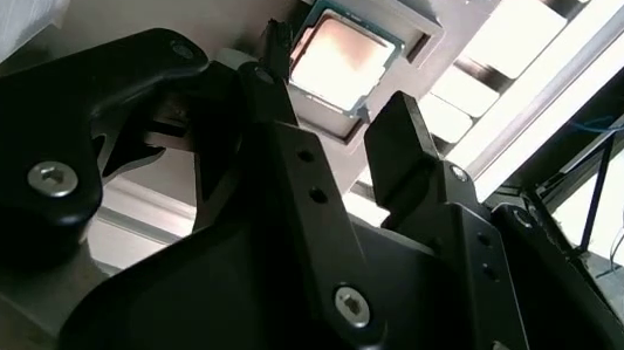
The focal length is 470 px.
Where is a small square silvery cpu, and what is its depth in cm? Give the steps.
Pixel: (341, 55)
Edges: (318, 101), (361, 20)
Span in pixels = sqrt((361 - 318)^2 + (101 - 20)^2) = 92 px
Actual span ≈ 3.5 cm
Distance = focal length * actual span / span in pixels = 470 * 3.5 / 92 = 17.9 cm
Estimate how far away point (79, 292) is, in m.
0.067
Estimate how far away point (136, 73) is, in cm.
9.8
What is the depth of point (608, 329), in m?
0.087
